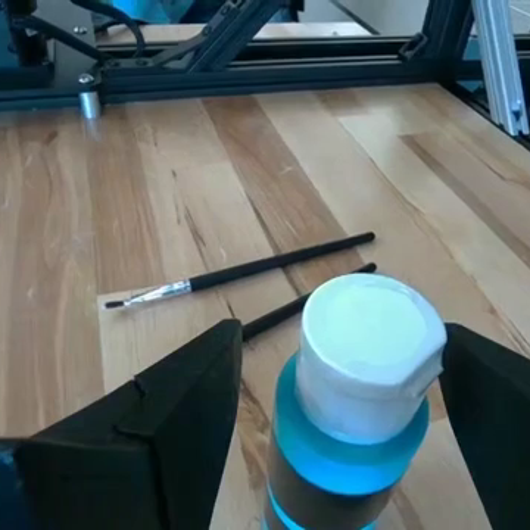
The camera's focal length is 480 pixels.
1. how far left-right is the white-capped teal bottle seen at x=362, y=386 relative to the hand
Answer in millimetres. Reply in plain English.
That's 1 millimetre to the right.
